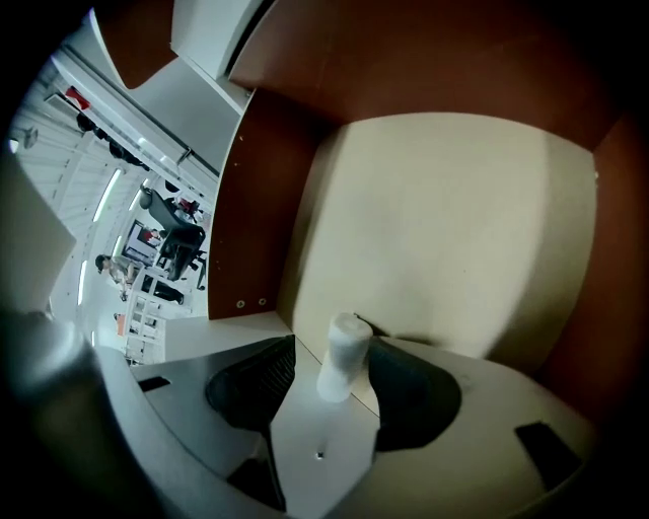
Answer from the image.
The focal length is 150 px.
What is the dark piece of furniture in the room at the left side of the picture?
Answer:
It is an office chair, which appears tilted on its side in this view.
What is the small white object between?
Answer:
It is between the two black fingertips of the gripper.
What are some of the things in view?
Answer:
Gripper, white cylinder, reddish-brown panels, office chair, person, ceiling lights
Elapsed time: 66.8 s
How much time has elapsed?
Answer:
66.8 s
Tell me how far into the scene the small white cylinder at [343, 356] sits, measured from the camera. [centimeters] No need to be exact.
Answer:
12
What's the camera's distance to pixel [221, 152], in centimeters? No need to be exact.
Answer:
38
